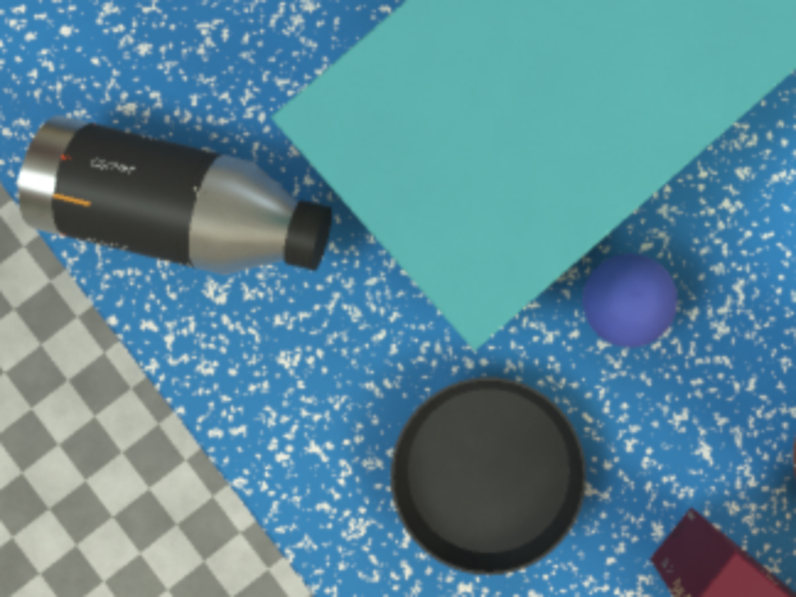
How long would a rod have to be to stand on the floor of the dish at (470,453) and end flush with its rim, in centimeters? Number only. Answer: 1.5
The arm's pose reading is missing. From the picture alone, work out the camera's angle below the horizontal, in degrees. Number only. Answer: 84
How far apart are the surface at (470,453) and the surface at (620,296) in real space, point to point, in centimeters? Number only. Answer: 10.5
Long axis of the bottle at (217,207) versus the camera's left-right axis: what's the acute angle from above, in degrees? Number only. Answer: 14
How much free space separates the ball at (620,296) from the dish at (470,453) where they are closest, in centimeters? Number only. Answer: 3.6
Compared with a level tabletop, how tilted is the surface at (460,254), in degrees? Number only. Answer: 0
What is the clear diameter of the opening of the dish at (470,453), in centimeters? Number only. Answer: 8.6
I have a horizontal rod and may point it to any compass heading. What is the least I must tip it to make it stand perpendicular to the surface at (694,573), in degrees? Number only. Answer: 0
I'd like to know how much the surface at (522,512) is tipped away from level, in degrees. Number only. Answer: 0
